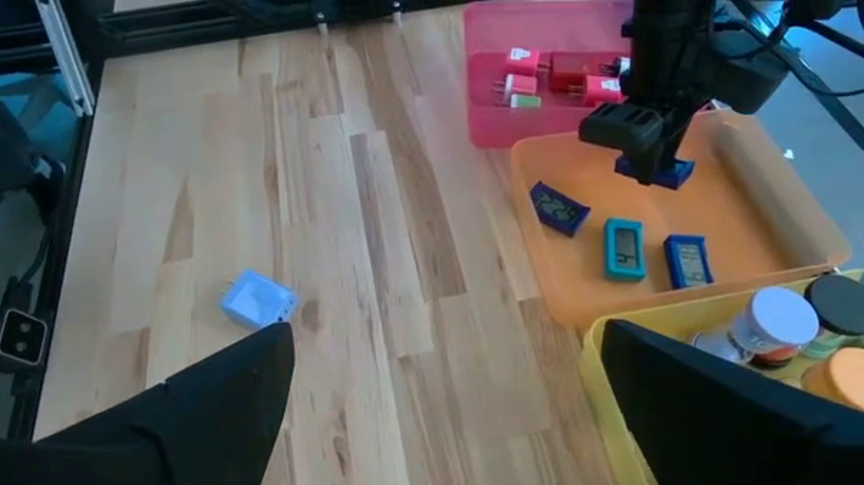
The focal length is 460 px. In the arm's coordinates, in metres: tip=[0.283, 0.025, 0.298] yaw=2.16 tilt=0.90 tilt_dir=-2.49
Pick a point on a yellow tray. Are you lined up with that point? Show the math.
Yellow tray: at (678, 320)
Spot straight below the gripper: (458, 477)
Offset right in the image ≈ 0.193 m
Offset up in the image ≈ 0.115 m
Image right, in the arm's axes = (cos(yaw), sin(yaw)) = (cos(2.16), sin(2.16)) = (-0.556, 0.831)
Image up, in the arm's axes = (-sin(yaw), cos(yaw)) = (-0.831, -0.556)
Move = offset right * image right + offset up * image up = 0.193 * (-0.556, 0.831) + 0.115 * (-0.831, -0.556) = (-0.203, 0.096) m
Target = tip + move = (0.283, 0.025) + (-0.203, 0.096) = (0.080, 0.121) m
Distance to move = sqrt((-0.203)^2 + 0.096^2) = 0.225 m
Lined up (within 0.02 m)? 0.225 >= 0.02, so no
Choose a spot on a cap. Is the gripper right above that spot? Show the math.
Cap: at (833, 293)
Spot straight below the gripper: (458, 477)
Offset right in the image ≈ 0.279 m
Offset up in the image ≈ 0.109 m
Image right, in the arm's axes = (cos(yaw), sin(yaw)) = (cos(2.16), sin(2.16)) = (-0.556, 0.831)
Image up, in the arm's axes = (-sin(yaw), cos(yaw)) = (-0.831, -0.556)
Move = offset right * image right + offset up * image up = 0.279 * (-0.556, 0.831) + 0.109 * (-0.831, -0.556) = (-0.246, 0.171) m
Target = tip + move = (0.283, 0.025) + (-0.246, 0.171) = (0.037, 0.196) m
Distance to move = sqrt((-0.246)^2 + 0.171^2) = 0.300 m
Lined up (within 0.02 m)? 0.300 >= 0.02, so no
